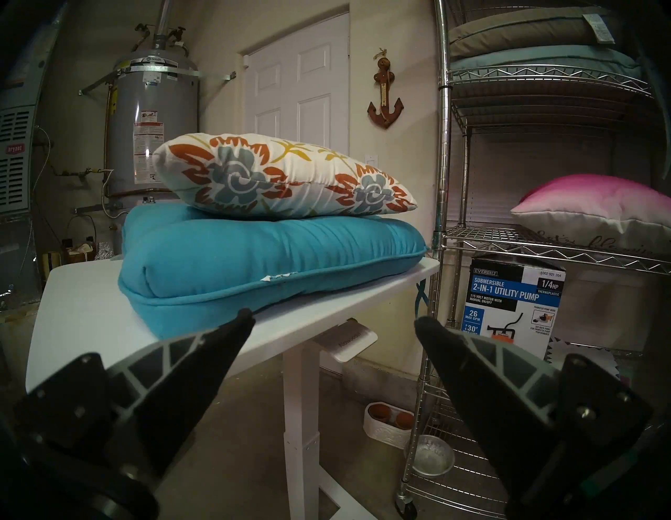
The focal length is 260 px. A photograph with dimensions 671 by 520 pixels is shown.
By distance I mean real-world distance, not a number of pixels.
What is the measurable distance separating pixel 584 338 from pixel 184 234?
124.8 cm

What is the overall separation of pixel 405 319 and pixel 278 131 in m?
1.285

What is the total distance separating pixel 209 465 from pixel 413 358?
3.480 ft

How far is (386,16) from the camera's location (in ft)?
3.204

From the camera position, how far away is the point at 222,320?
0.191 metres

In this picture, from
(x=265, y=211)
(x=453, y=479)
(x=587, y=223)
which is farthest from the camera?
(x=453, y=479)

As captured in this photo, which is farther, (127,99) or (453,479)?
(127,99)

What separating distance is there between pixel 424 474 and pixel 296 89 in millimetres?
1837

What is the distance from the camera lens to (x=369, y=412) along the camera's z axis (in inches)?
46.69

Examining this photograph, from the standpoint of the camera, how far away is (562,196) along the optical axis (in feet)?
1.427

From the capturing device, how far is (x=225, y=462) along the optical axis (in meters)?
0.965

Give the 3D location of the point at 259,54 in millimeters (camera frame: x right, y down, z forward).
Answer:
(-481, -1310, 1471)

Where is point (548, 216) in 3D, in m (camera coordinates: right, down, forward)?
(0.416, -0.082, 0.445)

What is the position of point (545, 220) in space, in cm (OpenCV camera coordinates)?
(41.8, -7.5, 45.7)

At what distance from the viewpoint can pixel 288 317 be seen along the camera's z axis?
0.243m

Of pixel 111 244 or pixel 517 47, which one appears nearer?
pixel 517 47

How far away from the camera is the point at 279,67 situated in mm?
1399

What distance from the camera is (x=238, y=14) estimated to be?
1.500 meters

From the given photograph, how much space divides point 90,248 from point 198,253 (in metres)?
1.682

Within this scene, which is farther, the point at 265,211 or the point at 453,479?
the point at 453,479

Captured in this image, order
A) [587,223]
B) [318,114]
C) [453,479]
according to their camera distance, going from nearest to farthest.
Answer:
[587,223]
[453,479]
[318,114]

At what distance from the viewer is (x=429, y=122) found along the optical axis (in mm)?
997

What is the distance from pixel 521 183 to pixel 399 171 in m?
0.493
